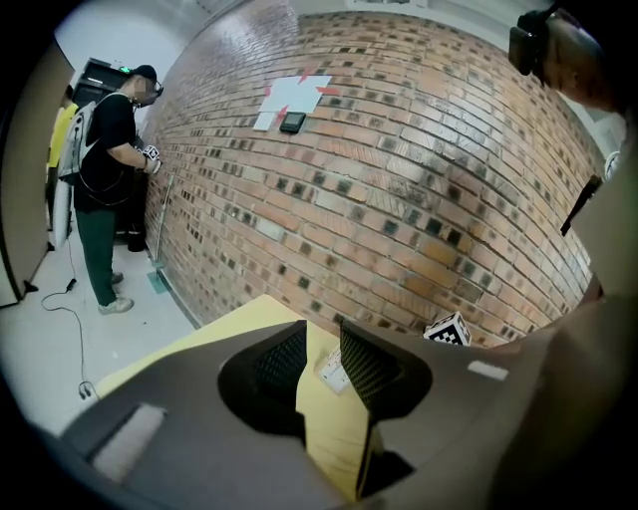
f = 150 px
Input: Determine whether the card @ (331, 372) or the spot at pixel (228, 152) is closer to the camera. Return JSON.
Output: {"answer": "card @ (331, 372)"}
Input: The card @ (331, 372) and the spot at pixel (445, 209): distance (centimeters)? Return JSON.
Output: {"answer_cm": 56.7}
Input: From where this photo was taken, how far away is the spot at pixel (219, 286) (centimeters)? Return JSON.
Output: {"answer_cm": 72.3}
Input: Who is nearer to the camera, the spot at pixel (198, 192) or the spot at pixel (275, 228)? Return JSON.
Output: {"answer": "spot at pixel (275, 228)"}
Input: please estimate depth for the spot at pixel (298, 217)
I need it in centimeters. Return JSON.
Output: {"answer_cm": 52.0}
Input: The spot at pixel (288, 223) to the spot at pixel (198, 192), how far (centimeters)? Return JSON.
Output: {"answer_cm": 66.2}
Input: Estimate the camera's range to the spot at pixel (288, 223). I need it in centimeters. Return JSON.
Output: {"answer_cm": 53.5}
